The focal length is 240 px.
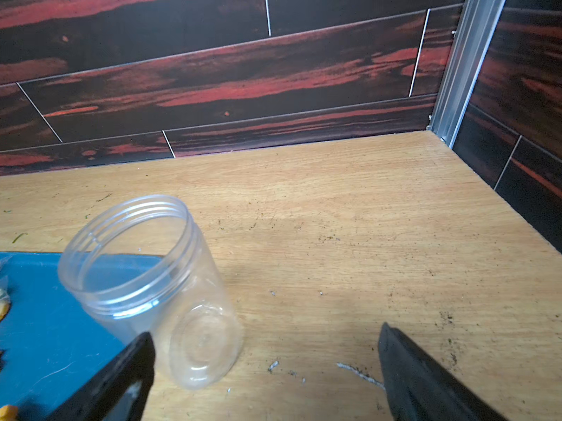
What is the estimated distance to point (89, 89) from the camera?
0.389m

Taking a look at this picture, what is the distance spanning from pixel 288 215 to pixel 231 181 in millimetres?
120

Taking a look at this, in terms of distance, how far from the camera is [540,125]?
287 millimetres

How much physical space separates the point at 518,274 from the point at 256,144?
385 mm

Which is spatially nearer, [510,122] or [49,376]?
[49,376]

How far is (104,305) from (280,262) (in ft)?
0.533

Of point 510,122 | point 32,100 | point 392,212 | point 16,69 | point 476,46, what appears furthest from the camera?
point 32,100

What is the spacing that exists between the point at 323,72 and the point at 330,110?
0.197 ft

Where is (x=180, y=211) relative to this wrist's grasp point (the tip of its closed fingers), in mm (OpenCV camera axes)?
(-49, -50, 30)

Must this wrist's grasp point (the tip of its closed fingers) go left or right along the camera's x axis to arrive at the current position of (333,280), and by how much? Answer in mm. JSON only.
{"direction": "right", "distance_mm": 54}

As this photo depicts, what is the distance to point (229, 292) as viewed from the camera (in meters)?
0.221

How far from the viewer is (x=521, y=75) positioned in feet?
0.993

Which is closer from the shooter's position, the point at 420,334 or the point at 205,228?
the point at 420,334

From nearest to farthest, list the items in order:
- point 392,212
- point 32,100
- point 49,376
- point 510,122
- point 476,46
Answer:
point 49,376
point 392,212
point 510,122
point 476,46
point 32,100

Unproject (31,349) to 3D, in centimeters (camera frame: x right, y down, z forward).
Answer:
(-22.0, 11.4, 19.3)

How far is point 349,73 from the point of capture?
384 millimetres

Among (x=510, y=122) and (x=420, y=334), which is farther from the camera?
(x=510, y=122)

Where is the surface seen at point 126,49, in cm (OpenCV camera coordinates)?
(-24.5, -23.8, 35.4)

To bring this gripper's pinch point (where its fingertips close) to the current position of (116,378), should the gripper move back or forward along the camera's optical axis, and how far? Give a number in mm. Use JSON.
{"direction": "back", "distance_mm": 24}

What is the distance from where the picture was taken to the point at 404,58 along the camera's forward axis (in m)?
0.374

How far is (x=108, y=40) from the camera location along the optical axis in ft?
1.135

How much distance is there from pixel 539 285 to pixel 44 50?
675 mm

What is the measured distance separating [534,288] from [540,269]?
23 millimetres

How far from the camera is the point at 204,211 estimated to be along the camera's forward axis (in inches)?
12.35

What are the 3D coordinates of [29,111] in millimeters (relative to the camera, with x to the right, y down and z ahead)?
(-480, -177, 413)

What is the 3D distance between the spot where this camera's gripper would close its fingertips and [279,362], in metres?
0.097

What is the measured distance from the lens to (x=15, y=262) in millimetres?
271
